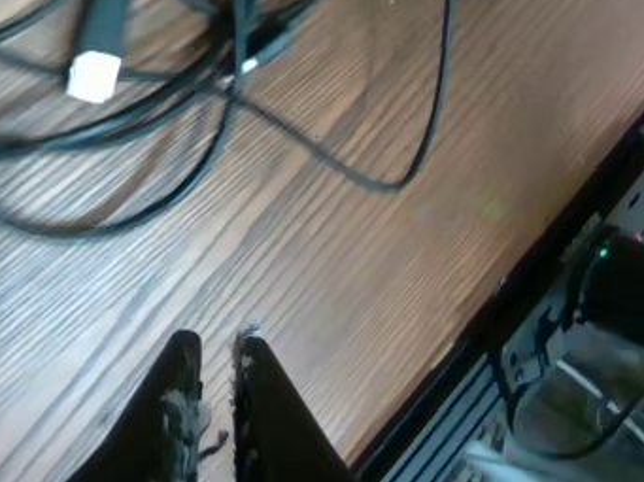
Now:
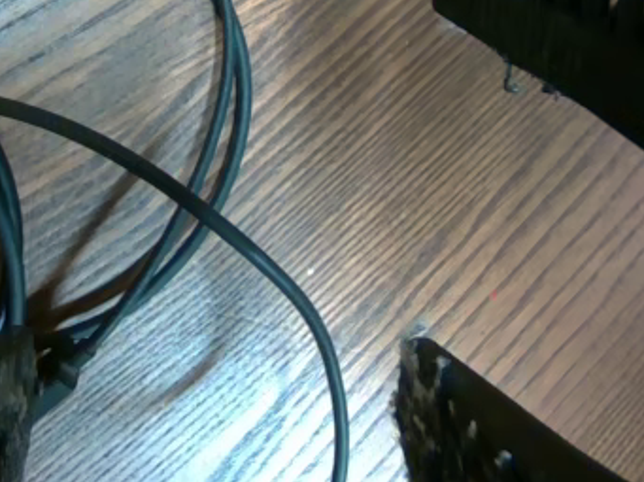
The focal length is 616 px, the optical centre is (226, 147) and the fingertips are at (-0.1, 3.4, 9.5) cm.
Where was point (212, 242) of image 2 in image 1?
out of view
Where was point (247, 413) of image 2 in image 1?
[346, 97]
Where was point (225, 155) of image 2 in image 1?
out of view
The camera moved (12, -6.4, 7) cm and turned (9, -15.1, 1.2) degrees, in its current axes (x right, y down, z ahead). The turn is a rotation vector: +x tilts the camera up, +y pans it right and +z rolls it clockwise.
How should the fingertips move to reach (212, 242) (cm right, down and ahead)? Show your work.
In image 1: out of view, so can't triangulate
Estimated depth ~ 17.6 cm
Right of the camera = (x - centre x) * depth / focal length = (212 - 226) * 17.6 / 616 = -0.4 cm
Down from the camera = (y - centre y) * depth / focal length = (242 - 147) * 17.6 / 616 = 2.7 cm
From the fingertips = (right, down, depth) - fingertips = (-0.4, 2.7, 17.6) - (-0.1, 3.4, 9.5) = (-0.3, -0.7, 8.1) cm
Between the fingers? no
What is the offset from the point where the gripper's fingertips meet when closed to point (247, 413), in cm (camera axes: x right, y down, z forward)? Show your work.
In image 1: (346, 97)
Lens distortion: small
Without the rotation = (346, 97) rotated by (-9, 15.1, -1.2) degrees = (528, 190)
Disparity in x = 528 - 247 = 281 px
Pixels from centre = 528 - 226 = 302 px
Depth = (focal length * move right - pixels from centre * move ahead) / disparity = (616 * 12 - 302 * 7) / 281 = (7392 - 2114) / 281 = 5278 / 281 = 18.8 cm
Right of the camera = (x - centre x) * depth / focal length = (247 - 226) * 18.8 / 616 = 0.6 cm
Down from the camera = (y - centre y) * depth / focal length = (413 - 147) * 18.8 / 616 = 8.1 cm
From the fingertips = (right, down, depth) - fingertips = (0.6, 8.1, 18.8) - (-0.1, 3.4, 9.5) = (0.7, 4.7, 9.3) cm
Between the fingers? no
